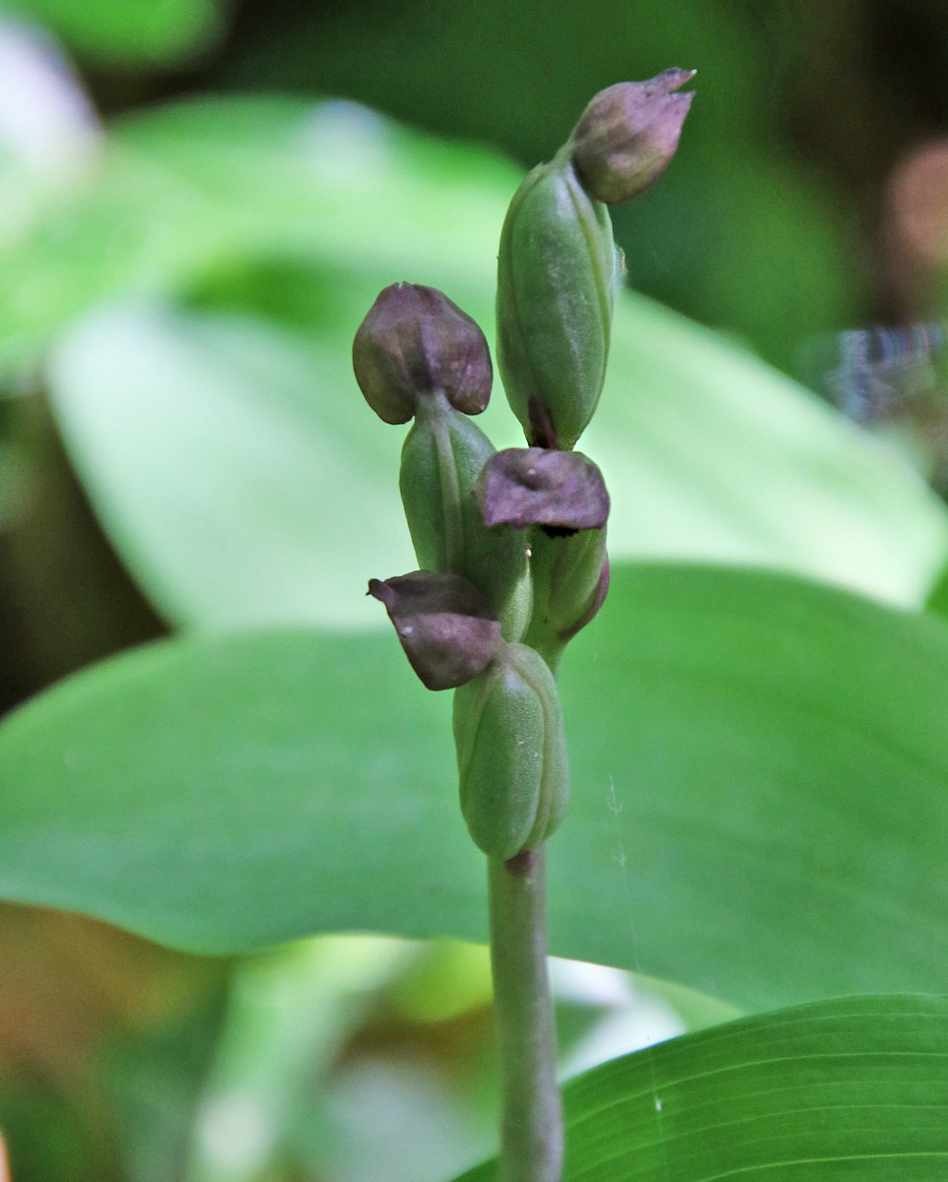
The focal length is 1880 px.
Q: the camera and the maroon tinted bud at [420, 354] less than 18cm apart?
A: Yes
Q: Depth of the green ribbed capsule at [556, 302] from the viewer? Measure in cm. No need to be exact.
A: That's 12cm.
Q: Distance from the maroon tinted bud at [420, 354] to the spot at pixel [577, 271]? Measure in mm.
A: Straight line: 12mm.
